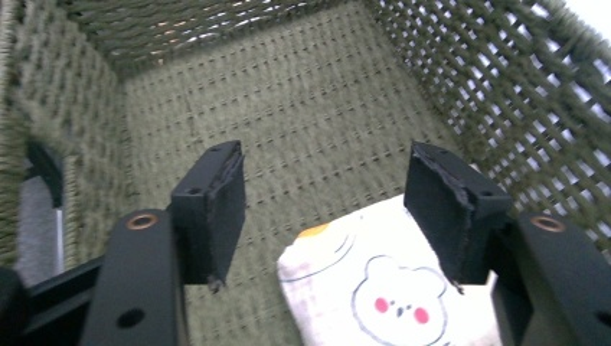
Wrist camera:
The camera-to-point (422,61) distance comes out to 0.241 m.
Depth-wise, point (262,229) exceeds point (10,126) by 0.073 m.
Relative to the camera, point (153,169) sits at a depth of 0.259 m.
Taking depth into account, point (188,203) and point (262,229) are 0.155 m apart.
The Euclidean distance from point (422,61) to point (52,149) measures 0.256 m.
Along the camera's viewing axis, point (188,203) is 0.075 m out.
